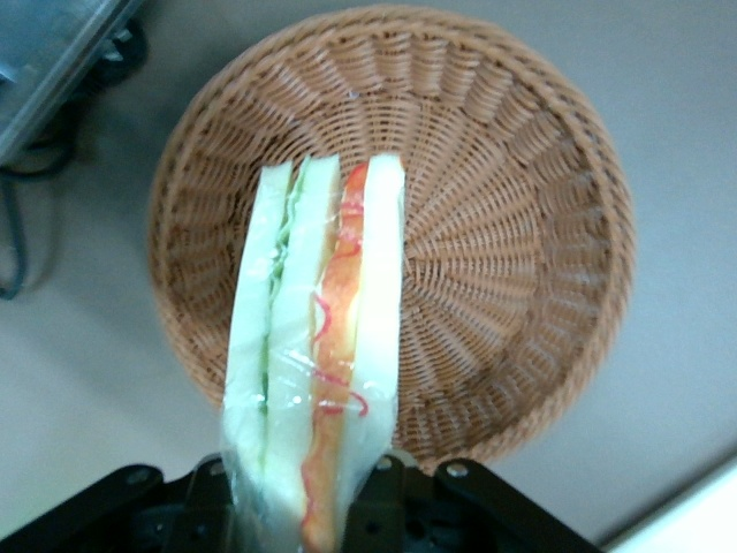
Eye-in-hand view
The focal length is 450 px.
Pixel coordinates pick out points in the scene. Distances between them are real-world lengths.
Distance between pixel (456, 364) and pixel (667, 192) please Answer: 7.3 inches
Checking: how far is pixel (150, 234) from my camera right now? Answer: 10.7 inches
What is the range offset of pixel (61, 304) behind the empty basket seen at (508, 218)? (Use NOT_FOUND if it's out of view.) Answer: 2.3 inches
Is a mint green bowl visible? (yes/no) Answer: no
